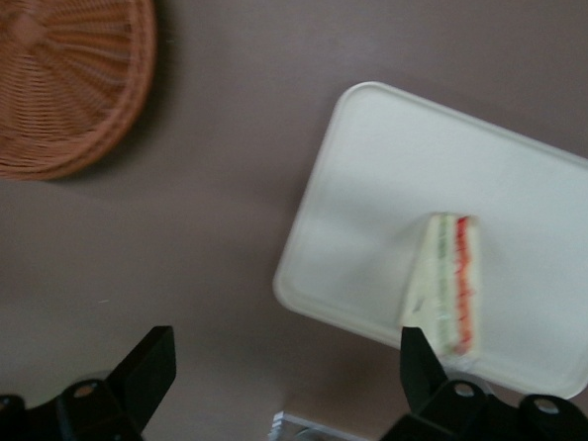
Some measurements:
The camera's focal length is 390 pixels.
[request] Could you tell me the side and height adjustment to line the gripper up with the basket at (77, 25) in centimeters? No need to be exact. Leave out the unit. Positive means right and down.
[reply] [-23, -20]
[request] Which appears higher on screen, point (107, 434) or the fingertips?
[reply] the fingertips
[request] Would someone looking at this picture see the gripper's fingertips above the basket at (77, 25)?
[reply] no
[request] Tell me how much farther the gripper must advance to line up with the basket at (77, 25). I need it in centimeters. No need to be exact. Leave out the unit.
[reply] 25
